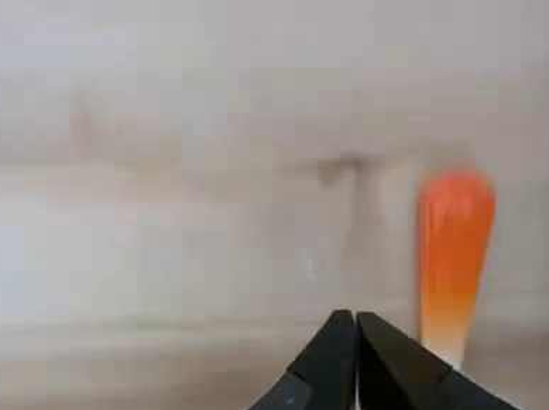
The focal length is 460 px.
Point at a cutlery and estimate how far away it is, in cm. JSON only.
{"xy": [455, 261], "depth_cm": 14.1}
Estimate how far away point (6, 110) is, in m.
0.135
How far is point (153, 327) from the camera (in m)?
0.143
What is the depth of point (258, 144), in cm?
13.8
